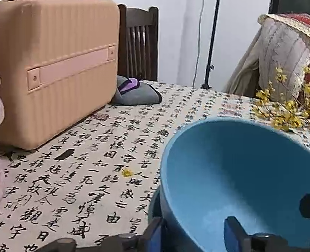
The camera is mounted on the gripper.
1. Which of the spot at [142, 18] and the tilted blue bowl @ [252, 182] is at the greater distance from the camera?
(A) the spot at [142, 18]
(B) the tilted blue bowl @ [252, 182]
A
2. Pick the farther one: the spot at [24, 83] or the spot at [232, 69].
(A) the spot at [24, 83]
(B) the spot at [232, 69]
B
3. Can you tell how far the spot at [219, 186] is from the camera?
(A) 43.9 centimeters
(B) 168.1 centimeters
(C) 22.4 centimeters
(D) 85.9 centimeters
C
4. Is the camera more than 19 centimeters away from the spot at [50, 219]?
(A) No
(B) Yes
B
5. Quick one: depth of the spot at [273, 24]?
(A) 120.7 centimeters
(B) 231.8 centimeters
A
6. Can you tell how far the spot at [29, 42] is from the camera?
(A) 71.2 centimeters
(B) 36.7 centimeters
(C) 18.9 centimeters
B
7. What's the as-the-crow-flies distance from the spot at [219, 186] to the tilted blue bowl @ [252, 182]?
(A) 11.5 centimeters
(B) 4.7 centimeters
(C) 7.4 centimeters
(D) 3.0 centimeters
D
